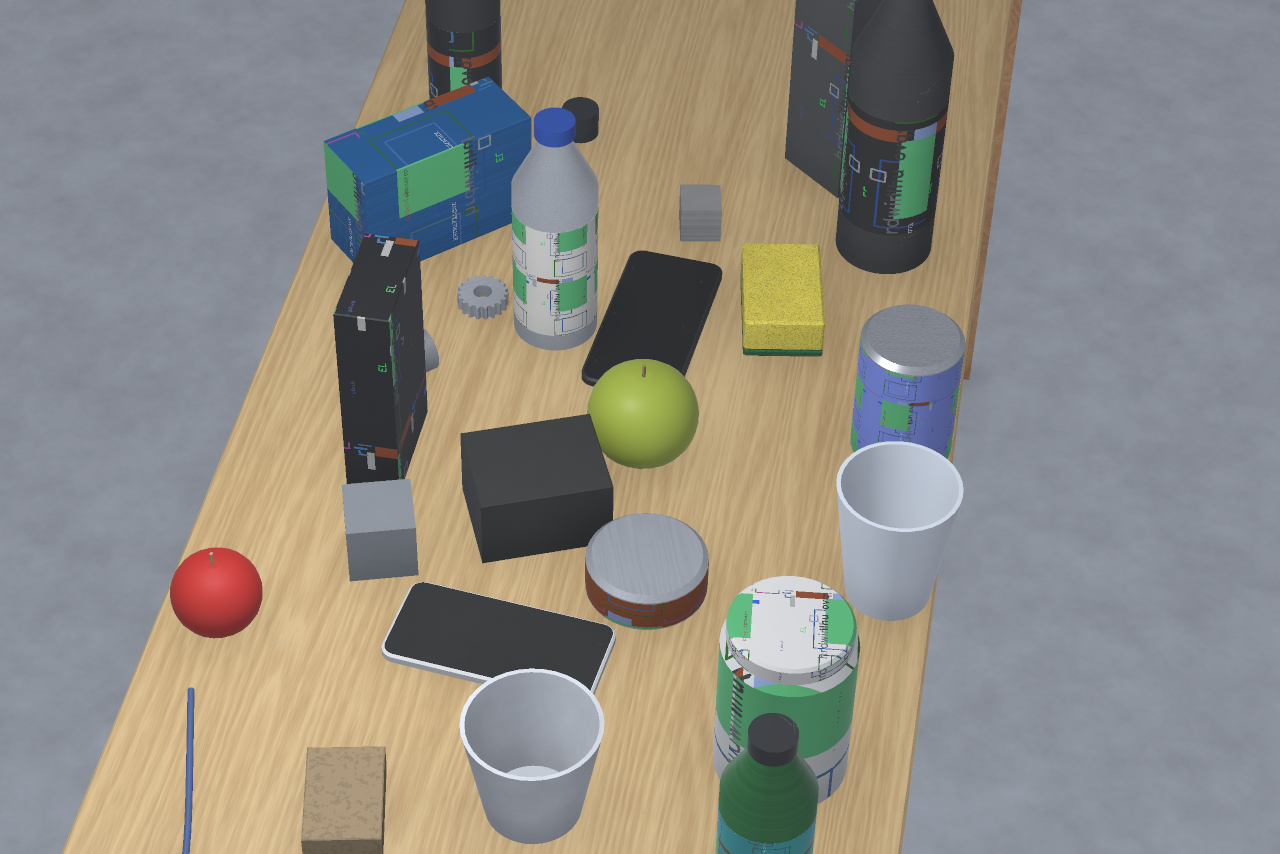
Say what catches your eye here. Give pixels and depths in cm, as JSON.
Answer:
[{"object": "box", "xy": [344, 800], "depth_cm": 174.6}, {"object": "can", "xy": [646, 571], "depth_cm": 187.5}]

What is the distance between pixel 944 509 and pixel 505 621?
309 mm

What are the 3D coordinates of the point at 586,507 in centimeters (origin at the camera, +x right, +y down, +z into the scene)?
(-3.7, 5.6, 191.0)

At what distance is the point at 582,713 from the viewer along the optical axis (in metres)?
1.75

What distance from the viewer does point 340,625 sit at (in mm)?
1882

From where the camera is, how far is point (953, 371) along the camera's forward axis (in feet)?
6.33

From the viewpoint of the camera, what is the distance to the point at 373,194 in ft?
6.82

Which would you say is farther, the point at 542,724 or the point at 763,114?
the point at 763,114

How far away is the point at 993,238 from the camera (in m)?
3.31

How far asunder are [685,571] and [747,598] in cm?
16.3

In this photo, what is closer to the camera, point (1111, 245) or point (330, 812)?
point (330, 812)

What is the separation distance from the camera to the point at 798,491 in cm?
198.2

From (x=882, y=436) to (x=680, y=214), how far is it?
1.006ft

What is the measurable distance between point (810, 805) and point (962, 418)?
4.904 ft

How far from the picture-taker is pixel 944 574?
2911 mm

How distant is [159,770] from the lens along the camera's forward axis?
1.79 meters

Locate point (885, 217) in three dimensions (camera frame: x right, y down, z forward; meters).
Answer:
(0.189, -0.161, 2.114)

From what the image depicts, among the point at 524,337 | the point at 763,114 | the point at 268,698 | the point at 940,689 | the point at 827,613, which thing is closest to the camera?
the point at 827,613
